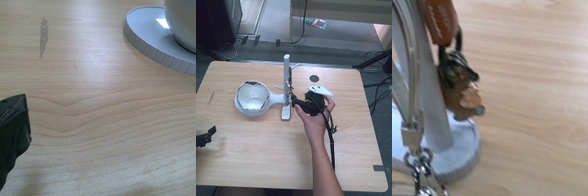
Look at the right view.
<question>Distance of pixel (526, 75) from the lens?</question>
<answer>300mm</answer>
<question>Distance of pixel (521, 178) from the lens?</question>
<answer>233mm</answer>
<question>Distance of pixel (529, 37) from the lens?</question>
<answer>336mm</answer>
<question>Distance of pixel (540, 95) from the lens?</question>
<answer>283mm</answer>
